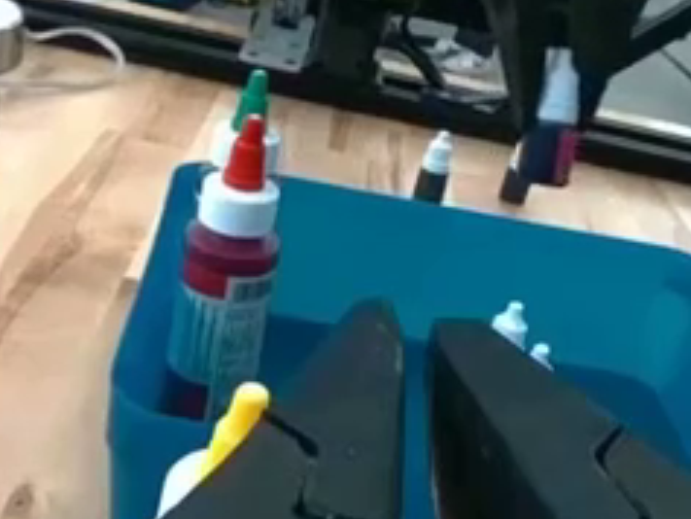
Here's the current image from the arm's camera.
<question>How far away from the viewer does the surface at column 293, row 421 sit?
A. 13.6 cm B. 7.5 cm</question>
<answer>B</answer>
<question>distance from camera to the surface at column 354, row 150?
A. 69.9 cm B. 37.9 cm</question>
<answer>A</answer>
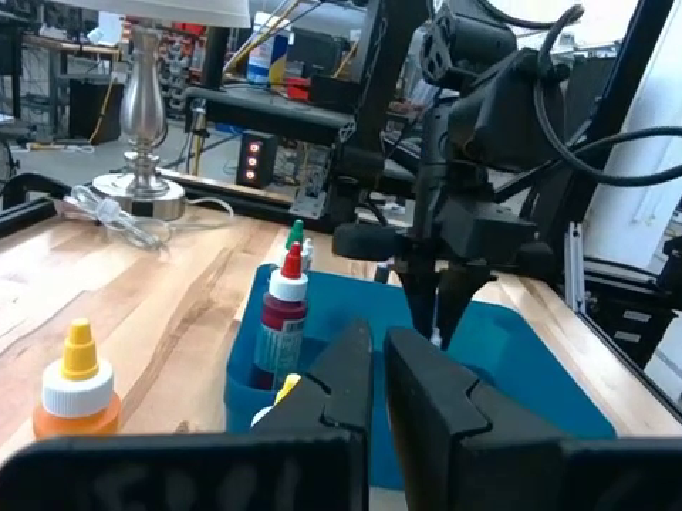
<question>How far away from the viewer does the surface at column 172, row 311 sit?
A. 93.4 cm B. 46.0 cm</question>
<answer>B</answer>
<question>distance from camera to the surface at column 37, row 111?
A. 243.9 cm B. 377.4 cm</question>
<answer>B</answer>
